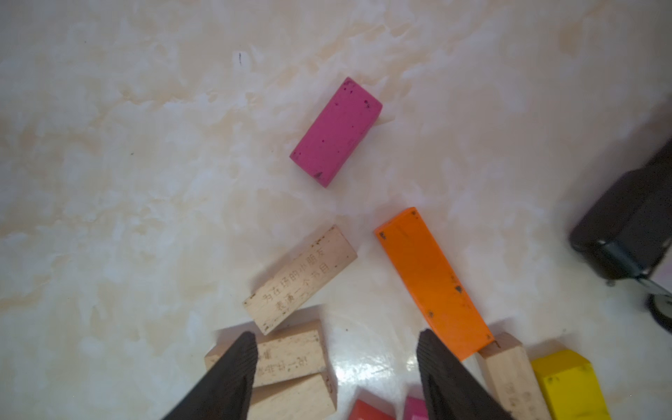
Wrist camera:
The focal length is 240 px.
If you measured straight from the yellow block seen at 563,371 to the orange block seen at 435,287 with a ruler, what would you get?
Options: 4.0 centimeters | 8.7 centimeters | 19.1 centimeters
8.7 centimeters
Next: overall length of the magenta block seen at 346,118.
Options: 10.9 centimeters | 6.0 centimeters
6.0 centimeters
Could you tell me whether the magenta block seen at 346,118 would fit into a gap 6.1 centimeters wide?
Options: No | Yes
Yes
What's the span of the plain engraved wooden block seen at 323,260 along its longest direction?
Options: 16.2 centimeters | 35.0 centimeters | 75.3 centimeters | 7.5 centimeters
7.5 centimeters
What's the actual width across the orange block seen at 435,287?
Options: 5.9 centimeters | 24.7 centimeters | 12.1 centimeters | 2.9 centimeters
2.9 centimeters
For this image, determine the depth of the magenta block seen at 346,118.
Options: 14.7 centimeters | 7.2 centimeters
14.7 centimeters
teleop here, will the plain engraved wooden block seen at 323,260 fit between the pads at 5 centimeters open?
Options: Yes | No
Yes
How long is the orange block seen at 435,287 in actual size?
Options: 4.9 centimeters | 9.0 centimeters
9.0 centimeters
